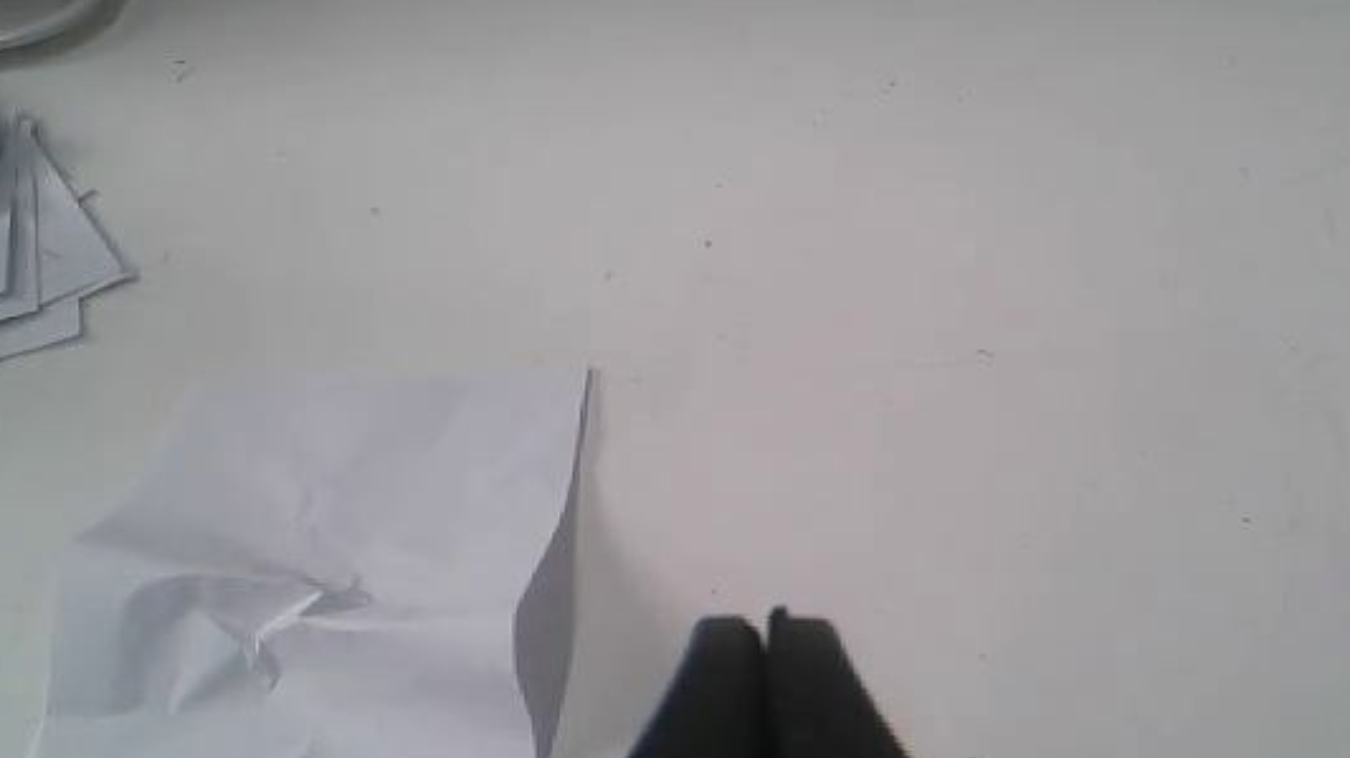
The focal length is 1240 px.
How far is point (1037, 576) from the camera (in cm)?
28.3
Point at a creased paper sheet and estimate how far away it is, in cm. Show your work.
Position in the image: (325, 612)
Edge pixels: (57, 616), (573, 605)
Size in the image = √((573 - 57)² + (616 - 605)²) = 516 px
Real size ≈ 10.7 cm
Distance = focal length × real size / size in the image = 1240 × 10.7 / 516 = 25.7 cm
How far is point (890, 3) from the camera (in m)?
0.475
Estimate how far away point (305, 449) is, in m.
0.313
